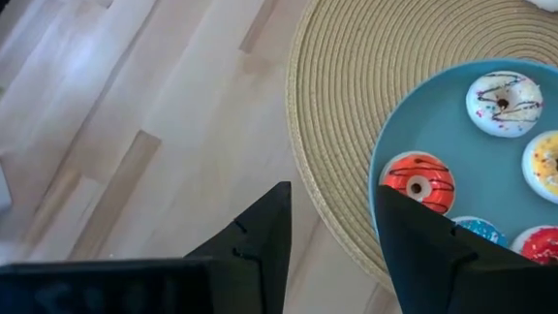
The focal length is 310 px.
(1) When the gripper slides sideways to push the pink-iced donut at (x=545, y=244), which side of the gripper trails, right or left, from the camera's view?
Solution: left
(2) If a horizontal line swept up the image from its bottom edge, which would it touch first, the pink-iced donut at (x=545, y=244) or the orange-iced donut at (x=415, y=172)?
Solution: the pink-iced donut
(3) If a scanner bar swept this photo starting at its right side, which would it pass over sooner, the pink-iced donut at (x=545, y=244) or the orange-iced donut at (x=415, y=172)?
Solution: the pink-iced donut
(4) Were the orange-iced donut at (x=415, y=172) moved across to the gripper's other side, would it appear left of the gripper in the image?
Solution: yes
